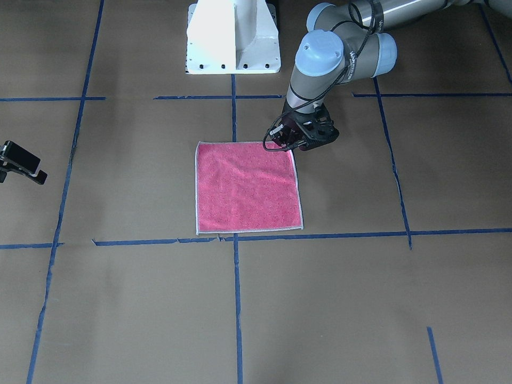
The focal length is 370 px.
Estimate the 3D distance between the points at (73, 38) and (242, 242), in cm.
78.1
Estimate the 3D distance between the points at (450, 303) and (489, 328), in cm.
9.0
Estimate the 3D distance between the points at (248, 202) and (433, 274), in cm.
44.5
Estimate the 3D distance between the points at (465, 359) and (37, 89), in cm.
120.5
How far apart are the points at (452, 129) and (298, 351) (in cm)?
69.8
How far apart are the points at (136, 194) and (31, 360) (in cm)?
38.8
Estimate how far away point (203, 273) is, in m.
0.803
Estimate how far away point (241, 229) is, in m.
0.839
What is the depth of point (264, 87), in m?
1.015
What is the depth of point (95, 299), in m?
0.771
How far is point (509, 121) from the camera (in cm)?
100.9
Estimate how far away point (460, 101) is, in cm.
102.0
